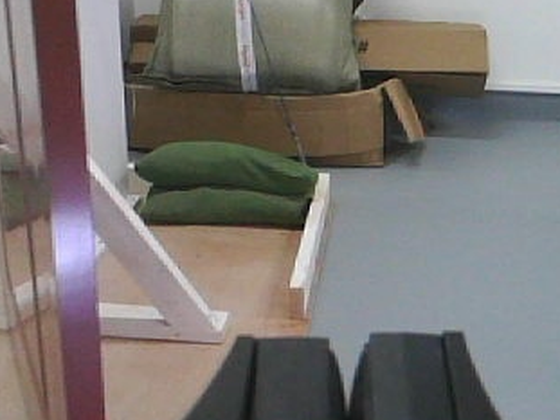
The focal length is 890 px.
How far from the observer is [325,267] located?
7.078ft

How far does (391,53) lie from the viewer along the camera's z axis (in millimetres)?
2872

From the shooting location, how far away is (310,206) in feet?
7.524

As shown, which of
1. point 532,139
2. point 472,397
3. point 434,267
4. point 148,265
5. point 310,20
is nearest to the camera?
point 472,397

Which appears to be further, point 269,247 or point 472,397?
point 269,247

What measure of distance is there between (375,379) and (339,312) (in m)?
1.875

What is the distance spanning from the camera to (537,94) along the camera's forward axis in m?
3.153

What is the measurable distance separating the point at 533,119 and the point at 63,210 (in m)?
2.624

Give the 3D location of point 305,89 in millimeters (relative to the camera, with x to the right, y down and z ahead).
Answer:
(75, -359, 2645)

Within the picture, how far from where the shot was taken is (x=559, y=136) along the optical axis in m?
3.023

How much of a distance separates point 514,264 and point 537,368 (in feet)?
1.475

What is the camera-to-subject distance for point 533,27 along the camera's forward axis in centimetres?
306.4

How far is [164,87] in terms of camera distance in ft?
8.864

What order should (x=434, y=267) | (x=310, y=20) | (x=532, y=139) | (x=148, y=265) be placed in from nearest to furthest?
(x=148, y=265), (x=434, y=267), (x=310, y=20), (x=532, y=139)

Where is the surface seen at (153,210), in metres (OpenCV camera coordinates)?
(-0.322, -0.001, 2.330)

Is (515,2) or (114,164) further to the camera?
(515,2)

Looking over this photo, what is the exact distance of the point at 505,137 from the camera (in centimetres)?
300.3

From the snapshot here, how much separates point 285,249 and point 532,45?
56.10 inches

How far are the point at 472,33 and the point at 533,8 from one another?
0.327m

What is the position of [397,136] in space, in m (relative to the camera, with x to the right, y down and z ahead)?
(0.384, -0.242, 2.903)

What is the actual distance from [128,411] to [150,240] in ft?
1.076

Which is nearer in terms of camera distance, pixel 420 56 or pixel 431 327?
pixel 431 327

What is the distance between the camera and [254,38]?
260.8cm
